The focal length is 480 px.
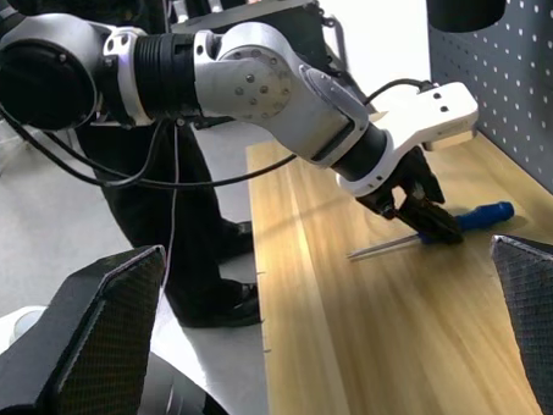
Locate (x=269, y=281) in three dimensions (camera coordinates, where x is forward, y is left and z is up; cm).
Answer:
(43.8, 0.6, -6.7)

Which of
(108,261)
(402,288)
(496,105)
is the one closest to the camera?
(108,261)

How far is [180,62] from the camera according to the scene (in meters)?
0.325

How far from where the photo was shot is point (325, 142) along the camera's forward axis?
0.359 meters

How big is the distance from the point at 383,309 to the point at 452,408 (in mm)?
99

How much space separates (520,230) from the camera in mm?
423

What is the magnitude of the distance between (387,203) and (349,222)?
0.086 meters

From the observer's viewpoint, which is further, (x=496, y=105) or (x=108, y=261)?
(x=496, y=105)

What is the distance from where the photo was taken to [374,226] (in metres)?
0.475

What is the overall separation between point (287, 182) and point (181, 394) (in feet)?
0.888

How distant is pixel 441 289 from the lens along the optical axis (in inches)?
15.09

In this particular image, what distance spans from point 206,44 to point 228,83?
3.1 cm

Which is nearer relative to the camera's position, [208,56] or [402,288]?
[208,56]

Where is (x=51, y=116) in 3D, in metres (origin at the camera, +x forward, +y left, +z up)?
(0.318, 0.146, 0.059)

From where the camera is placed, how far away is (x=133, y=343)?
8.2 cm

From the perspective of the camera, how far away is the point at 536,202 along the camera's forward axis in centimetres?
45.3

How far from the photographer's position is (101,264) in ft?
0.273

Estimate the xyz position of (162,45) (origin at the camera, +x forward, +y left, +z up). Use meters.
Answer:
(0.327, 0.075, 0.108)

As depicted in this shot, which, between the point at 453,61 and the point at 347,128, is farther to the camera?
the point at 453,61

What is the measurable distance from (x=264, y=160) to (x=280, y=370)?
0.368 m

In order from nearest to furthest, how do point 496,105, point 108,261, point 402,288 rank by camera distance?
point 108,261 < point 402,288 < point 496,105

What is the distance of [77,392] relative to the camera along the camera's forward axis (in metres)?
0.061

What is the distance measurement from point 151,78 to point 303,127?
10.8 cm
